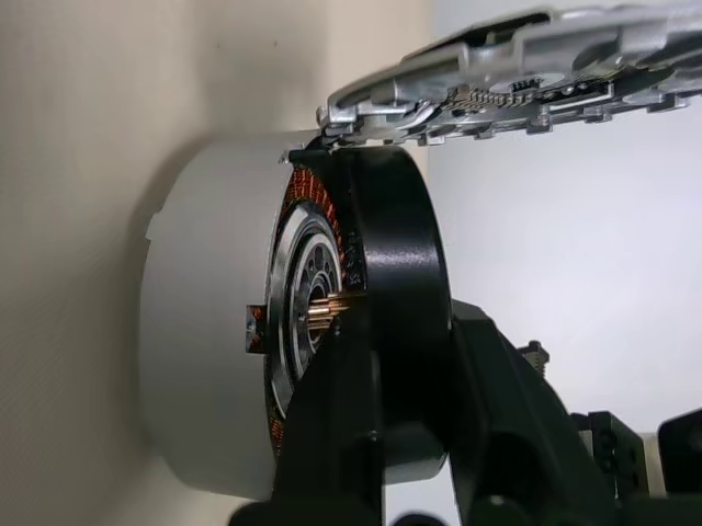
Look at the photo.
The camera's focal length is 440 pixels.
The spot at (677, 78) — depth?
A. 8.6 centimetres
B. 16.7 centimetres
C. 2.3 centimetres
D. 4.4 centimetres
A
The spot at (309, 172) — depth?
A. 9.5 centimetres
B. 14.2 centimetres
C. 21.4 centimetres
A
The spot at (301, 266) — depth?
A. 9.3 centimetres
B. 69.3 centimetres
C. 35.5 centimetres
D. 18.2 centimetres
A
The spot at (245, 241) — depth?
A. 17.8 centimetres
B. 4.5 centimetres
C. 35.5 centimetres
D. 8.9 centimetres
D
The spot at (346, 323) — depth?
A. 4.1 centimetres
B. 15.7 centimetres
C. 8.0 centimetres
C
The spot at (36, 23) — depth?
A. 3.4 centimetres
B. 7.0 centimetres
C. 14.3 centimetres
B
